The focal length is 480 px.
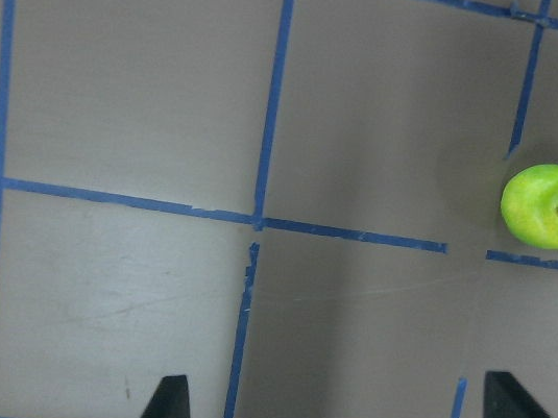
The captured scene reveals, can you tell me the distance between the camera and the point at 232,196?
465mm

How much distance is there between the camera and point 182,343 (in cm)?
48.2

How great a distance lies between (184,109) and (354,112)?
0.524 feet

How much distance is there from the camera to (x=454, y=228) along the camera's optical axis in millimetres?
483

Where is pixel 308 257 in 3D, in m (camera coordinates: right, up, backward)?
(0.029, -0.049, -0.478)

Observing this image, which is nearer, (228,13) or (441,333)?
(228,13)

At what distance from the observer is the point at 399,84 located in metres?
0.460

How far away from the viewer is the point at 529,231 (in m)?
0.432

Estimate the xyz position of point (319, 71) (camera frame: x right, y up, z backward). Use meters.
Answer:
(0.038, 0.129, -0.454)

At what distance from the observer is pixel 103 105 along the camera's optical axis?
44.6 centimetres

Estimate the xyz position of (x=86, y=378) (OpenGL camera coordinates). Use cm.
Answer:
(-19.0, -16.7, -48.2)

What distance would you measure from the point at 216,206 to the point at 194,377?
175 millimetres

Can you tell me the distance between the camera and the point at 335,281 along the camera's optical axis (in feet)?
1.584

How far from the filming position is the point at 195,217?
0.466 metres

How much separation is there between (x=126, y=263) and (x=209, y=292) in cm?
8.3

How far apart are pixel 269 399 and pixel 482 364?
0.227 m

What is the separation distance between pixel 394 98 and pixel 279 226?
6.55 inches

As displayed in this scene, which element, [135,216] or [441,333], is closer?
[135,216]

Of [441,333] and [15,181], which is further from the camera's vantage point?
[441,333]

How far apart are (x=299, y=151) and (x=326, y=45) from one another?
0.102 meters

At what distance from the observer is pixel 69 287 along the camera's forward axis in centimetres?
46.8
